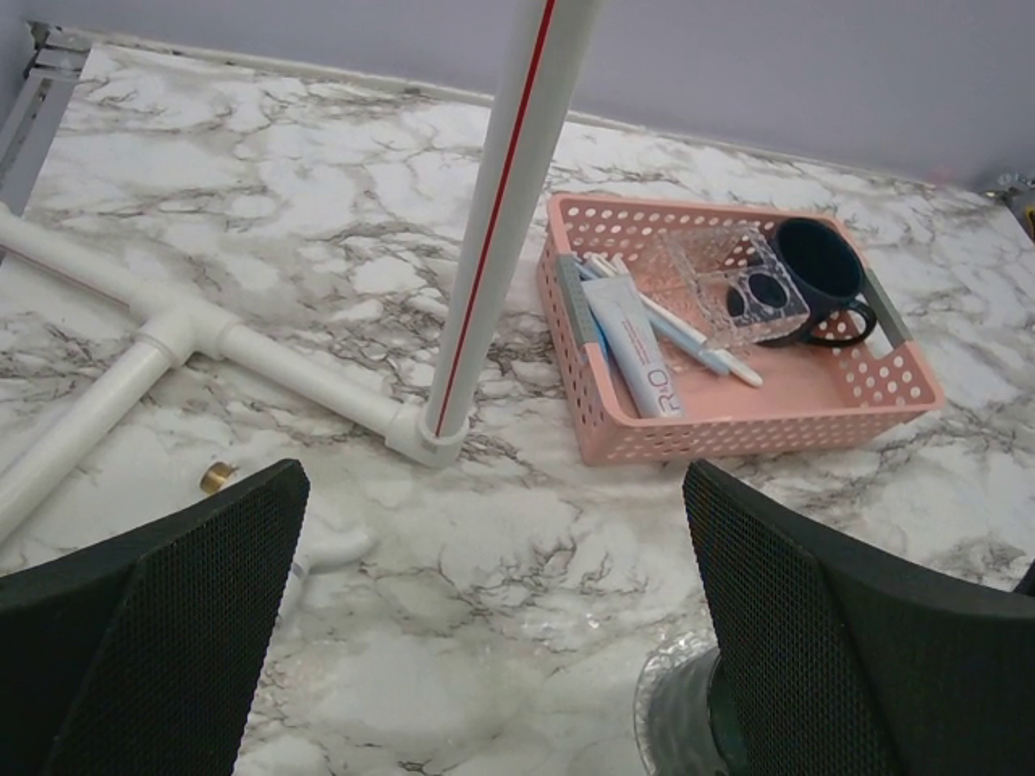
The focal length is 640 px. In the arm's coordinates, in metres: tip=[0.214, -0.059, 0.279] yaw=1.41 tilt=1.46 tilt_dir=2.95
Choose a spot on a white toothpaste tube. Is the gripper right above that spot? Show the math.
White toothpaste tube: at (612, 298)
Going straight down, the gripper lands at: (390, 677)
Offset right in the picture ≈ 0.145 m
Offset up in the picture ≈ 0.291 m
Picture right, in the arm's axes = (cos(yaw), sin(yaw)) = (cos(1.41), sin(1.41)) = (0.160, 0.987)
Picture up, in the arm's axes = (-sin(yaw), cos(yaw)) = (-0.987, 0.160)
Move = offset right × picture right + offset up × picture up = 0.145 × (0.160, 0.987) + 0.291 × (-0.987, 0.160) = (-0.264, 0.190) m
Target = tip + move = (0.214, -0.059) + (-0.264, 0.190) = (-0.050, 0.131) m
Distance to move = √((-0.264)² + 0.190²) = 0.325 m
Lined up (within 0.02 m)? 0.325 ≥ 0.02, so no
